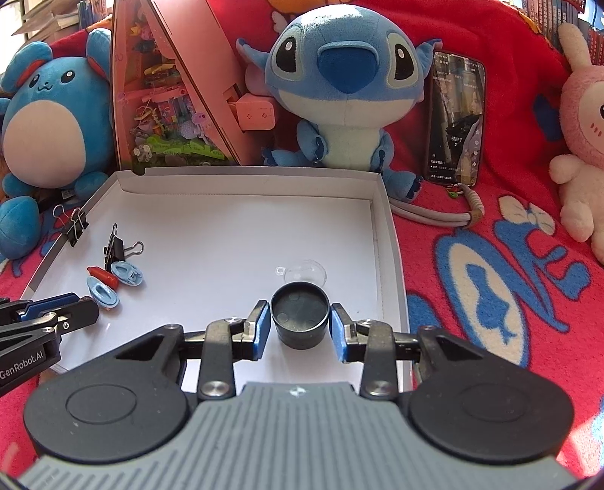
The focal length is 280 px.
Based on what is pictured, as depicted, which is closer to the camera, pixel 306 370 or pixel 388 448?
pixel 388 448

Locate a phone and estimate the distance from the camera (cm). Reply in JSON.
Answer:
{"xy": [455, 117], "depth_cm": 26.8}

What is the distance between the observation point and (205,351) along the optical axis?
0.07 metres

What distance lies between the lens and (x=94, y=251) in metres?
0.23

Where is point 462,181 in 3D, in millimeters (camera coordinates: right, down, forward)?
(200, -72, 298)

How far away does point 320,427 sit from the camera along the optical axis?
4.5 centimetres

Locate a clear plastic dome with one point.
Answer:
(305, 271)

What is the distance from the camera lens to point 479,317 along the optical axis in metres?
0.18

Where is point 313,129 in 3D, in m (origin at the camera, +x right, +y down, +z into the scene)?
(0.013, -0.106, 0.253)

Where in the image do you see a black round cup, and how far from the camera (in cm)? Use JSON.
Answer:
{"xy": [299, 313], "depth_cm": 14.5}

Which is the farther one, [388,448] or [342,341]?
[342,341]

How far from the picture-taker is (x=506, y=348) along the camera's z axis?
15.6 cm

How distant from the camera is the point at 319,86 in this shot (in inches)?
7.88

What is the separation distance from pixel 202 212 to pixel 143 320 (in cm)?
12.1

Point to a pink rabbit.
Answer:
(581, 124)

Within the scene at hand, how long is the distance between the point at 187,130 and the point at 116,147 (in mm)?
102

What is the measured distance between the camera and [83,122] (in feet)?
0.76

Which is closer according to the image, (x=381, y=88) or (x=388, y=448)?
(x=388, y=448)

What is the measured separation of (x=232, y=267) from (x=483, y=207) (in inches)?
9.87

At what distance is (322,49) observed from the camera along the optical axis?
178mm

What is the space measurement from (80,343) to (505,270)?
36.7 cm
